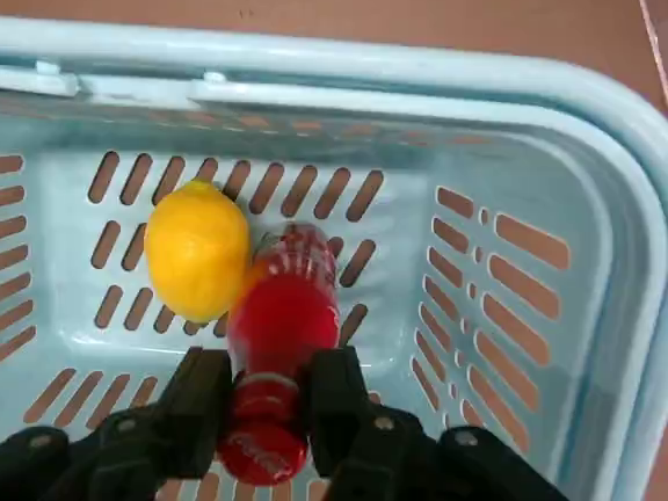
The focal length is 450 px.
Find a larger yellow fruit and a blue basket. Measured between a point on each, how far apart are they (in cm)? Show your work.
Larger yellow fruit: at (197, 246), depth ≈ 25.2 cm
Blue basket: at (486, 190), depth ≈ 20.9 cm
Offset across the image ≈ 14.7 cm
Depth offset = 25.2 − 20.9 = 4.3 cm
Total distance = √(offset across the image² + depth offset²) = √(14.7² + 4.3²) = 15.3 cm
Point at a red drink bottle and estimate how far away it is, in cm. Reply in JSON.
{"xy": [267, 413], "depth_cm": 11.6}
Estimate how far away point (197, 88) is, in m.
0.116
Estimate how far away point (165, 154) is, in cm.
29.6
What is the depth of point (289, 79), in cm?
11.3
